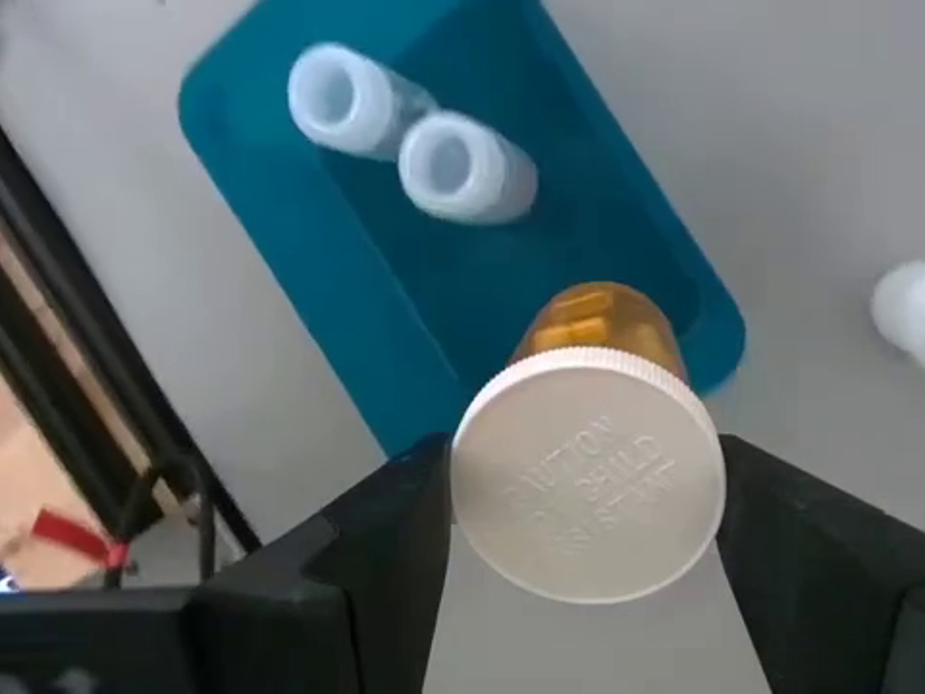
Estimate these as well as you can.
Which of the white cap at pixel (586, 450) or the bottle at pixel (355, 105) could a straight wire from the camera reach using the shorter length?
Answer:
The white cap
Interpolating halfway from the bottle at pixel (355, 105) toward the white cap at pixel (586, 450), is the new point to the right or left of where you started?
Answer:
Right
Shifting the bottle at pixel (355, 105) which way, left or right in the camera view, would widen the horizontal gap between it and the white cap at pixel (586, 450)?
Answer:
Left
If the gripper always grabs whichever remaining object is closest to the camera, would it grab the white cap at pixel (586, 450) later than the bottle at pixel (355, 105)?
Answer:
No
